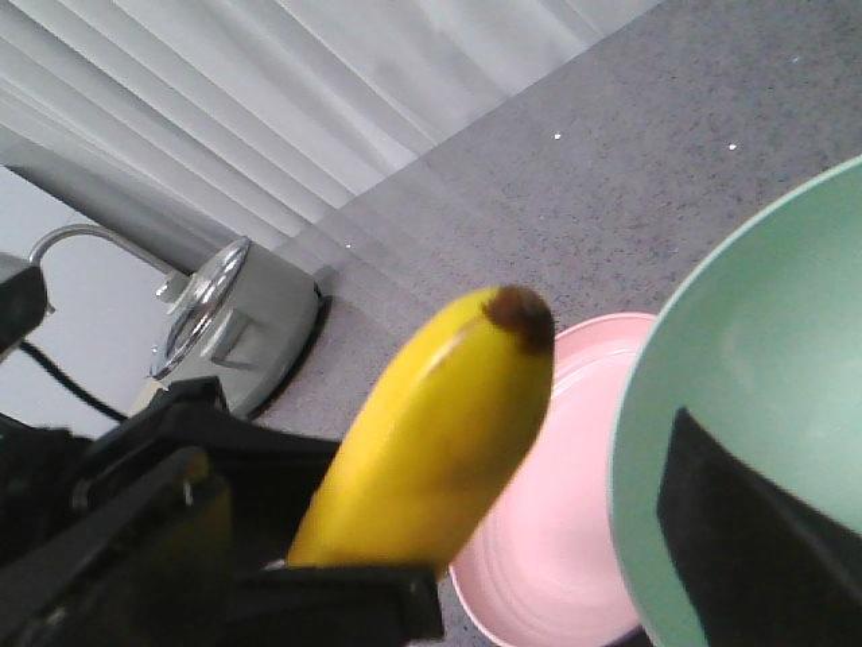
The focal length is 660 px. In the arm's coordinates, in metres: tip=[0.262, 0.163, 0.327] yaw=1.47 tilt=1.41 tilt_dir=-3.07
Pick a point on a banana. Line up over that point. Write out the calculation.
Banana: pixel (441, 434)
Going straight down, the gripper lands: below the picture
Gap right in the picture: about 0.003 m
Gap up in the picture: about 0.008 m
Picture right, in the arm's axes = (cos(yaw), sin(yaw)) = (cos(1.47), sin(1.47)) = (0.101, 0.995)
Picture up, in the arm's axes = (-sin(yaw), cos(yaw)) = (-0.995, 0.101)
Move = gap right * picture right + gap up * picture up = 0.003 * (0.101, 0.995) + 0.008 * (-0.995, 0.101) = (-0.008, 0.004) m
Target = tip + move = (0.262, 0.163) + (-0.008, 0.004) = (0.254, 0.167) m
Length of the move = sqrt((-0.008)^2 + 0.004^2) = 0.009 m
Already lined up (within 0.02 m)? 0.009 < 0.02, so yes
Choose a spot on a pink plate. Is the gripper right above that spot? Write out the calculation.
Pink plate: pixel (536, 578)
Going straight down, the gripper lands: below the picture
Gap right in the picture: about -0.146 m
Gap up in the picture: about 0.149 m
Picture right, in the arm's axes = (cos(yaw), sin(yaw)) = (cos(1.47), sin(1.47)) = (0.101, 0.995)
Picture up, in the arm's axes = (-sin(yaw), cos(yaw)) = (-0.995, 0.101)
Move = gap right * picture right + gap up * picture up = -0.146 * (0.101, 0.995) + 0.149 * (-0.995, 0.101) = (-0.163, -0.130) m
Target = tip + move = (0.262, 0.163) + (-0.163, -0.130) = (0.099, 0.033) m
Length of the move = sqrt((-0.163)^2 + (-0.130)^2) = 0.208 m
Lined up (within 0.02 m)? 0.208 >= 0.02, so no
